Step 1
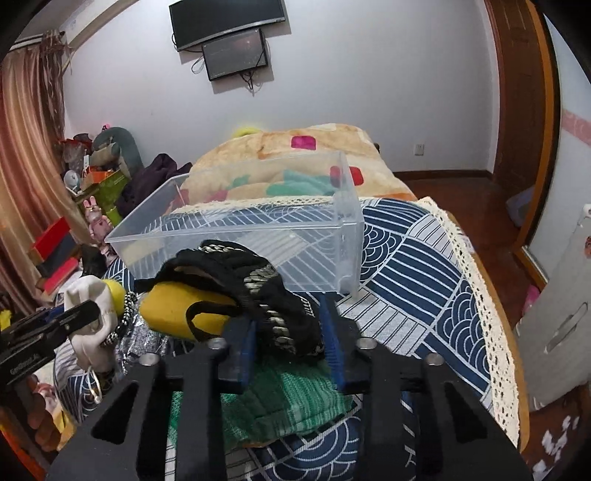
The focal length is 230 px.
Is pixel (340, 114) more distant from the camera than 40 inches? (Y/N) Y
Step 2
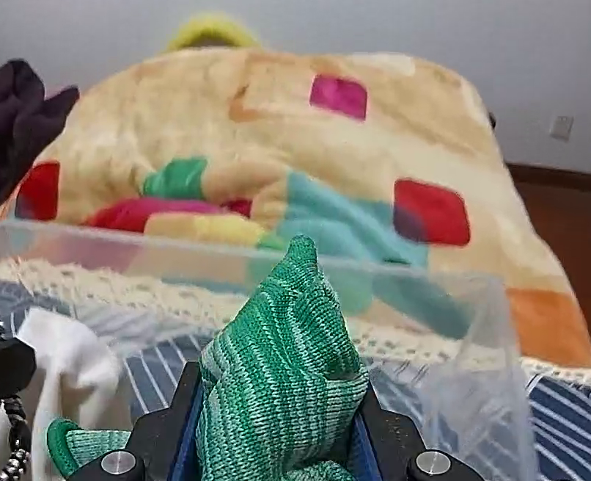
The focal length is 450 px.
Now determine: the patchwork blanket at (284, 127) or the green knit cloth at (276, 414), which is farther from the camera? patchwork blanket
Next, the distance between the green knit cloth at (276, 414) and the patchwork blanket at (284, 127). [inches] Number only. 20.1
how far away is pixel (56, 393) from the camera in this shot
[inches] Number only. 5.1
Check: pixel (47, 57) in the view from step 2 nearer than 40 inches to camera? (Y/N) N
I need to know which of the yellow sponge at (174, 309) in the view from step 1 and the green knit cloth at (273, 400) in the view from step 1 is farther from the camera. yellow sponge
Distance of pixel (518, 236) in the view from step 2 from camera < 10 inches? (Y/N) N
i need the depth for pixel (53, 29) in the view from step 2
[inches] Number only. 50.8
